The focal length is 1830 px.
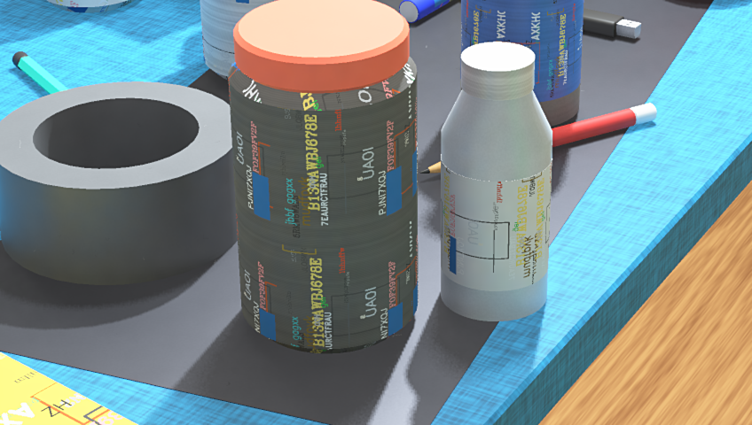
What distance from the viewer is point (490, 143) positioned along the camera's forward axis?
2.430 ft

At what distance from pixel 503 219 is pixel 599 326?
0.253ft

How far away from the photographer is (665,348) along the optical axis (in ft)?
6.689

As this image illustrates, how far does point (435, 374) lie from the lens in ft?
2.432

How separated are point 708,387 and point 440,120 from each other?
1.088 metres

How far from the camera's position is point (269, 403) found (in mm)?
725

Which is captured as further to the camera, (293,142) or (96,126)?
(96,126)

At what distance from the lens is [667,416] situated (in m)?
1.920

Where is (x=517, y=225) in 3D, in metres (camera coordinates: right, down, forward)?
(0.059, 0.005, 0.757)

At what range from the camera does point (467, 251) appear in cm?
76.6

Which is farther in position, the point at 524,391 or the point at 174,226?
the point at 174,226

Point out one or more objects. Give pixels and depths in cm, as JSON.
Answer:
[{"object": "pencil", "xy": [36, 73], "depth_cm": 100.1}, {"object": "bottle", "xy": [496, 189], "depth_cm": 74.8}]

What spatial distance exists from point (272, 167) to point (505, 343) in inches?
5.04

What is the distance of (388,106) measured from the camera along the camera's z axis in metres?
0.709

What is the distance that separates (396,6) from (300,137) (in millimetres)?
410

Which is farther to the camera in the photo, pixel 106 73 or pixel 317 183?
pixel 106 73

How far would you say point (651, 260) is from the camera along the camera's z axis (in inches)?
33.01

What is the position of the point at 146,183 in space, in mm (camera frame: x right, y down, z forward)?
(-99, -12, 791)
